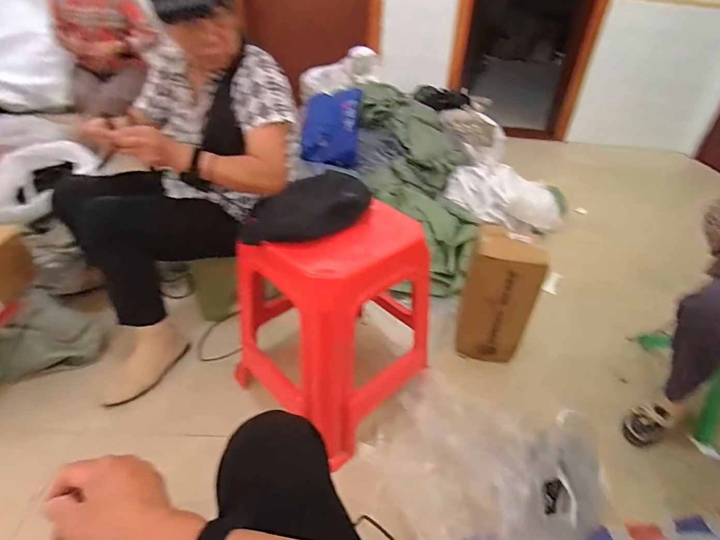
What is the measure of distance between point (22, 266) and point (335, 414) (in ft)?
2.595

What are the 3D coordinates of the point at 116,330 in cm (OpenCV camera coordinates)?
(-64.9, 16.3, 117.1)

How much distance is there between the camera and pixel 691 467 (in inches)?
35.41

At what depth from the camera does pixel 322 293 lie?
0.728 metres

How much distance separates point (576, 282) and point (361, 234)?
115.2 centimetres

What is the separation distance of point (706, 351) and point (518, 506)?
531 millimetres

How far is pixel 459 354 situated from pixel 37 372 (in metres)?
1.109

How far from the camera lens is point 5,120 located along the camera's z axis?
2.225m

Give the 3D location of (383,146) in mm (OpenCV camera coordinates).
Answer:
(129, -619, 2035)

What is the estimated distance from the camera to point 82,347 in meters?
1.157

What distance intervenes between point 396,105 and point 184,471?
1952 mm

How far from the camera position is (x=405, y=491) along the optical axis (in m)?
0.846

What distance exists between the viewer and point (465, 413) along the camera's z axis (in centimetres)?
98.6

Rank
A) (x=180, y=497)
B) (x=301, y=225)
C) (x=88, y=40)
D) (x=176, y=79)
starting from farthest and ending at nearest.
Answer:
(x=88, y=40)
(x=176, y=79)
(x=180, y=497)
(x=301, y=225)

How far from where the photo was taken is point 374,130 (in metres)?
2.103

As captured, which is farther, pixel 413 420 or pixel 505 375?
pixel 505 375

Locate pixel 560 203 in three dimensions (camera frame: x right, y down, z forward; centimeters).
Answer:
(103.4, -34.3, 197.9)

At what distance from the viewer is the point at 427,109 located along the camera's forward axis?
2.215m

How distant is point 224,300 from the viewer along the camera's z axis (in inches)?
49.19

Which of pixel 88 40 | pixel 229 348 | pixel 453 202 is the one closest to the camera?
pixel 229 348

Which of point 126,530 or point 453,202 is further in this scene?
point 453,202

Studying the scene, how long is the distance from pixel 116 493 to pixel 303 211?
0.504 m

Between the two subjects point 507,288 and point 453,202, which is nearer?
point 507,288
